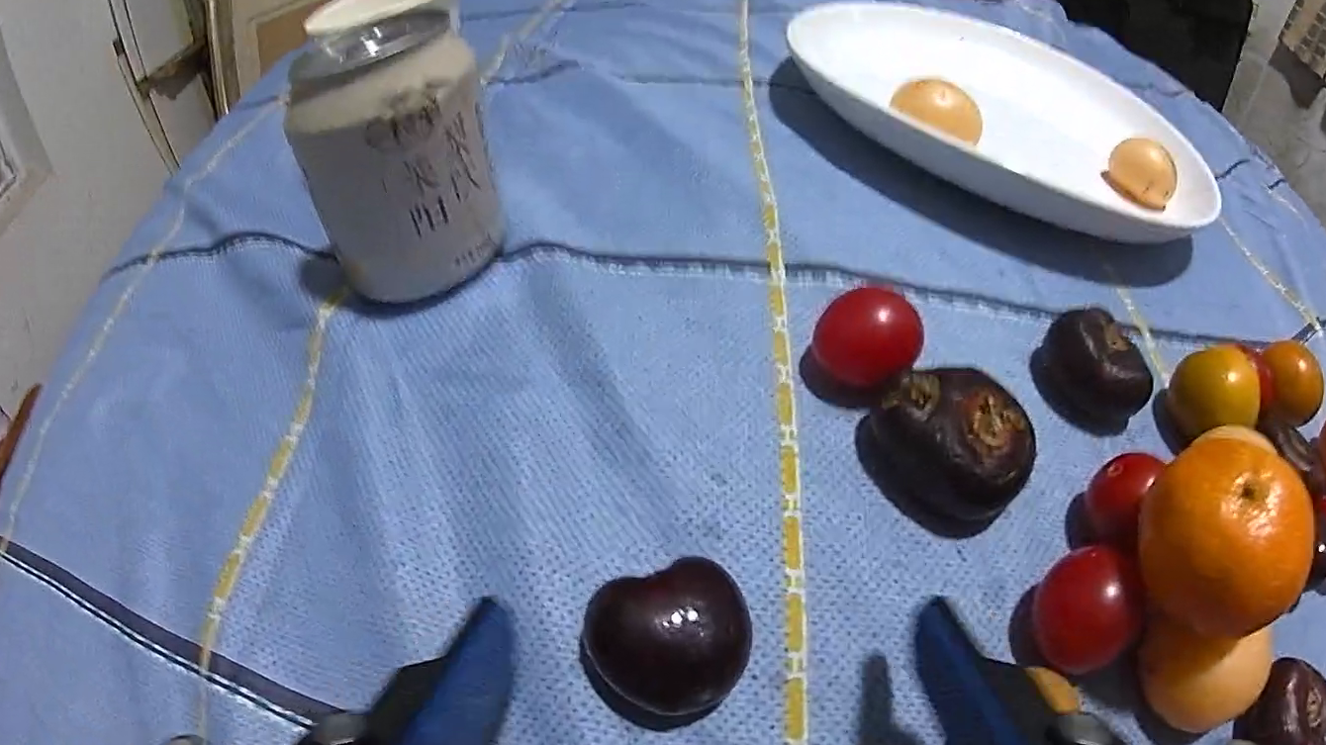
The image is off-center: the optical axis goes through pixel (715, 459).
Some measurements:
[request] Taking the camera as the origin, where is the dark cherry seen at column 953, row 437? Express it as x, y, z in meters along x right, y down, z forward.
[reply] (0.060, -0.003, 0.141)
